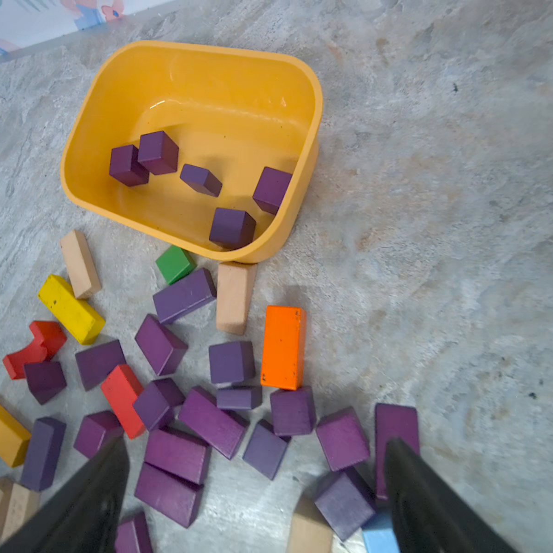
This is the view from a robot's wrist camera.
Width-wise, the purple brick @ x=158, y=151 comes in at 3.9 cm.
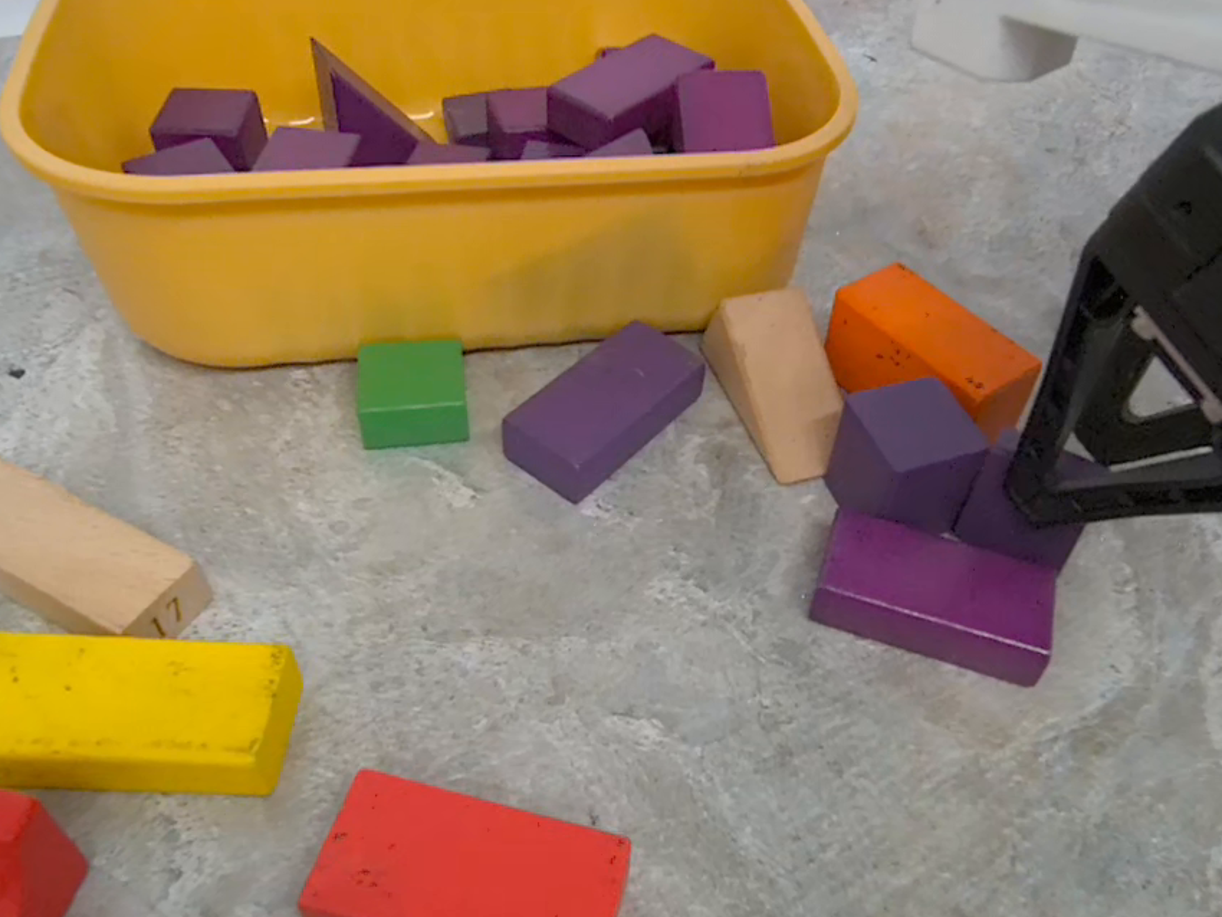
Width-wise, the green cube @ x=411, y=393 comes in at 3.2 cm.
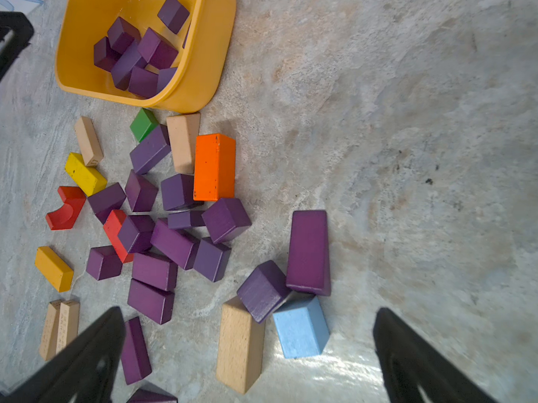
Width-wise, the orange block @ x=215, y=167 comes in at 4.1 cm.
